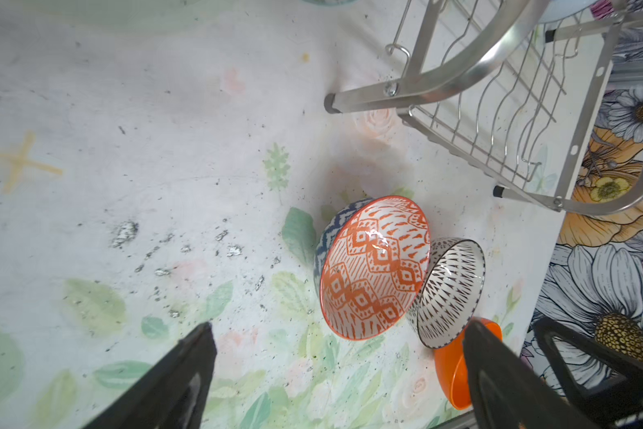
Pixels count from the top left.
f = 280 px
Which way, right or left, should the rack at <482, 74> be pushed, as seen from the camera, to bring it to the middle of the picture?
left
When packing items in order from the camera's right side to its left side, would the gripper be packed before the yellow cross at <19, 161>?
yes
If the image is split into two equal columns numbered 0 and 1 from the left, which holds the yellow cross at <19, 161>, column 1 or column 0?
column 0
